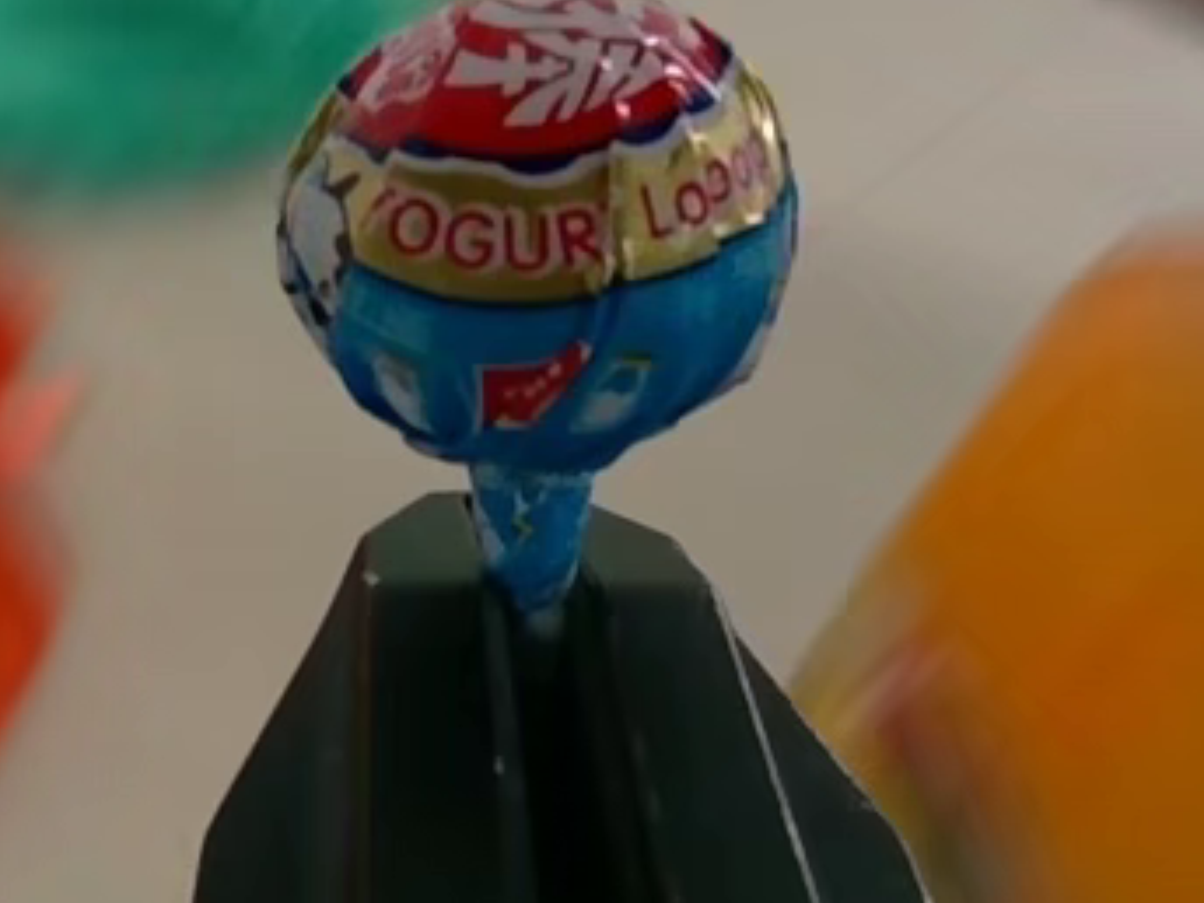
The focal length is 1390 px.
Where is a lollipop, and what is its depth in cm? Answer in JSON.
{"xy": [533, 236], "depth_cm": 7.0}
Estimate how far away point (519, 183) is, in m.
0.070
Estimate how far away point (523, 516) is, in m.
0.076
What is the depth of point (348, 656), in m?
0.074
